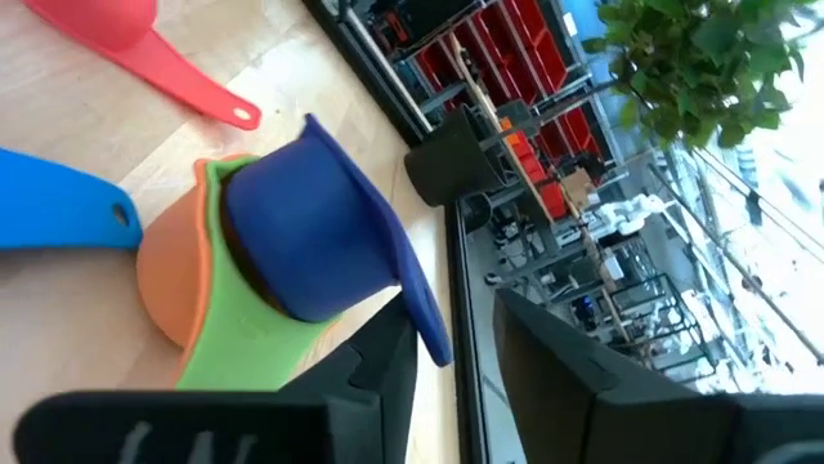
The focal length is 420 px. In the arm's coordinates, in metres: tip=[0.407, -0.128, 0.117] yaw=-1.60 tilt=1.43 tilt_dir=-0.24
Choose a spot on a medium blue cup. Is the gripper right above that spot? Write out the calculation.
Medium blue cup: pixel (325, 240)
Where the gripper would land: (152, 446)
Offset right in the picture ≈ -0.018 m, after correcting for the viewing angle (in raw pixels, the point is right of the landing spot)
Offset up in the picture ≈ 0.036 m
Picture right, in the arm's axes = (cos(yaw), sin(yaw)) = (cos(-1.60), sin(-1.60)) = (-0.029, -1.000)
Picture up, in the arm's axes = (-sin(yaw), cos(yaw)) = (1.000, -0.029)
Move = offset right × picture right + offset up × picture up = -0.018 × (-0.029, -1.000) + 0.036 × (1.000, -0.029) = (0.037, 0.017) m
Target = tip + move = (0.407, -0.128) + (0.037, 0.017) = (0.444, -0.111) m
Distance to move = √(0.037² + 0.017²) = 0.041 m
Lined up (within 0.02 m)? 0.041 ≥ 0.02, so no
